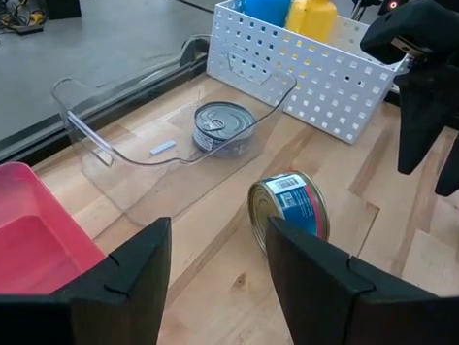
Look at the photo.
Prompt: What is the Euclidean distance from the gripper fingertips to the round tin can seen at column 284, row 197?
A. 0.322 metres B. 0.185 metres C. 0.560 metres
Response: B

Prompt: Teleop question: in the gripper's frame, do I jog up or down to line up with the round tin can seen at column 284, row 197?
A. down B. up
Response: A

